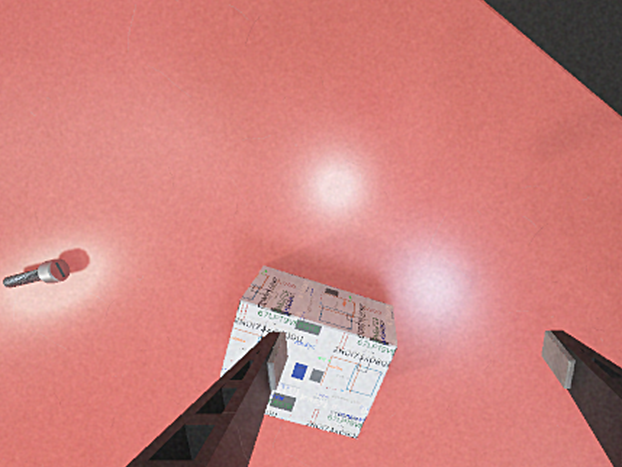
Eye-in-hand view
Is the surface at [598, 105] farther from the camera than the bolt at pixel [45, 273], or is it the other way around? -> the bolt at pixel [45, 273]
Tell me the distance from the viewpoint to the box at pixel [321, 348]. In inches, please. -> 8.2 inches
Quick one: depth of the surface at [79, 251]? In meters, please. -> 0.269 meters
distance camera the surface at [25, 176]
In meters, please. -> 0.257 meters
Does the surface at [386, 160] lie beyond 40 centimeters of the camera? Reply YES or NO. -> NO
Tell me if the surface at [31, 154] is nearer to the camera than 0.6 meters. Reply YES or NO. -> YES
